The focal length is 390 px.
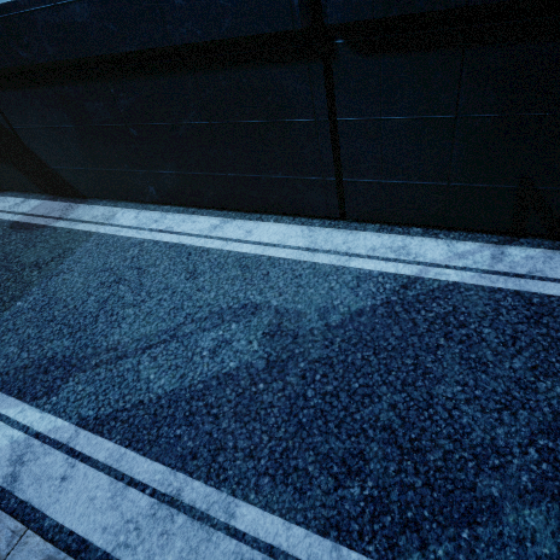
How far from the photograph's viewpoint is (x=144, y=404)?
3807mm

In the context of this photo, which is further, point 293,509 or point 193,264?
point 193,264

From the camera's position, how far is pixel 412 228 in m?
4.98

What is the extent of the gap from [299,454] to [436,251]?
2.85 meters

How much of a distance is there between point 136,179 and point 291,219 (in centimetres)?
282

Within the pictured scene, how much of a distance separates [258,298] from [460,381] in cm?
232

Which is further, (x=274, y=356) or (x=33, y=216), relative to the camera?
(x=33, y=216)

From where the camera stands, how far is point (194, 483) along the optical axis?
10.3ft

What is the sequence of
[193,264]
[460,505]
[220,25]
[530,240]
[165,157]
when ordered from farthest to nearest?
[165,157], [193,264], [530,240], [220,25], [460,505]

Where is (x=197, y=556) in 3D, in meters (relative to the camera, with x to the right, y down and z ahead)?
(-0.60, 2.03, 2.73)

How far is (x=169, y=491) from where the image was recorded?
312 centimetres

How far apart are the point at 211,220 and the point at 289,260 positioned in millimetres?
1749

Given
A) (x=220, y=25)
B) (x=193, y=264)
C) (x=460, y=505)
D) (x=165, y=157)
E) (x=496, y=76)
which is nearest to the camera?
(x=460, y=505)

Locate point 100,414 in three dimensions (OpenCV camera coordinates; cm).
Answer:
(-179, 136, 383)

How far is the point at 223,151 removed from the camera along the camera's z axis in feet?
17.7

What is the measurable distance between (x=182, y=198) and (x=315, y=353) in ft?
12.6

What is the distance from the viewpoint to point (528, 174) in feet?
13.1

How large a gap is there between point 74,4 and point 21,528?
542 cm

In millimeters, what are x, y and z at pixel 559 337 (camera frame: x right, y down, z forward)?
(2527, 525, 3452)

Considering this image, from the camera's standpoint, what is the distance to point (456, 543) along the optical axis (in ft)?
8.17

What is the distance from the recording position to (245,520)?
2849mm

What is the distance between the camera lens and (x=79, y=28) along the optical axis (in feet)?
15.7

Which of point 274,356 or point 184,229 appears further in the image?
point 184,229
